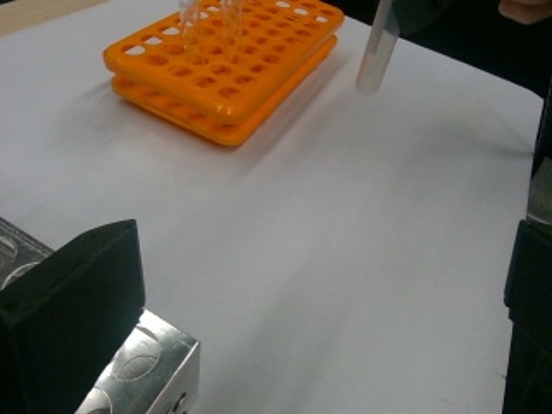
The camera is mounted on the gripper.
pixel [111, 123] distance from viewpoint	31.1 cm
the orange rack at [218, 59] to the held tube at [376, 47] dist	14.4 cm
est. distance pixel [204, 232] to pixel [492, 100]	37.8 cm
